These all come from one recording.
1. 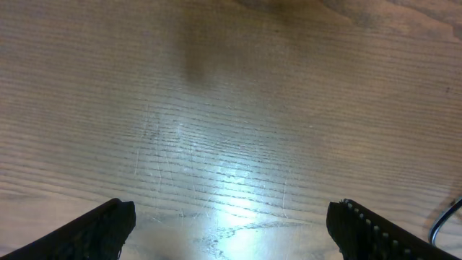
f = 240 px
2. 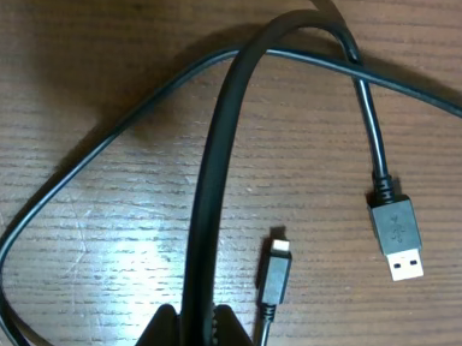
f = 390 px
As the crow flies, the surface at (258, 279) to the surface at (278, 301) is 0.5 inches.
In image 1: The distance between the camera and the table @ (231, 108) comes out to 7.6 inches.
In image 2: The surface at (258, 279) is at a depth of 6.3 inches.
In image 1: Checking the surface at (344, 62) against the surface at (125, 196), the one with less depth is the surface at (344, 62).
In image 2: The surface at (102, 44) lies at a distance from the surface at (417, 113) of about 4.6 inches.
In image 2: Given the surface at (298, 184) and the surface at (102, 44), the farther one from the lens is the surface at (298, 184).
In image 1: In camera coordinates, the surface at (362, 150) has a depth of 8.2 inches.
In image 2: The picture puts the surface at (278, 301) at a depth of 6.4 inches.
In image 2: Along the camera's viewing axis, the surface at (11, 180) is 4.9 inches out.
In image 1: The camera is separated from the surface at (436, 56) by 7.3 inches.
